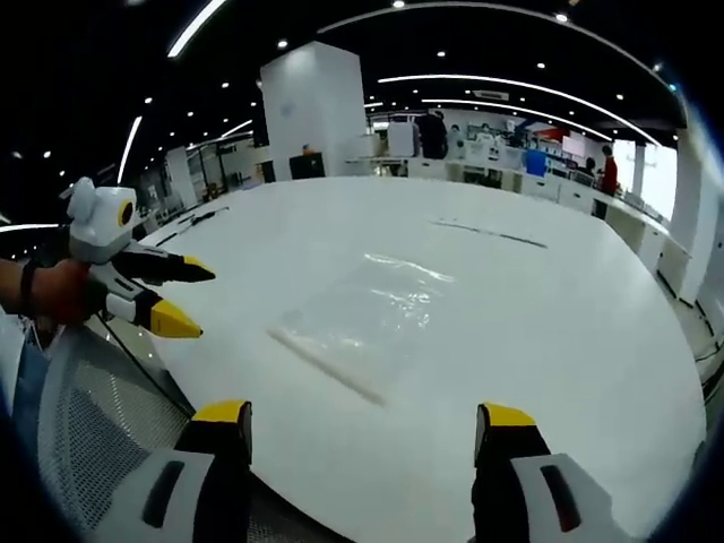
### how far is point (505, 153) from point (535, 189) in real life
1.6 feet

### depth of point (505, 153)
5.9 feet

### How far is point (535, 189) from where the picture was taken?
5.4 feet

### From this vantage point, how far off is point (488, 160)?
6.0 feet

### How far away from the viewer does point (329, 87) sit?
6.2 feet

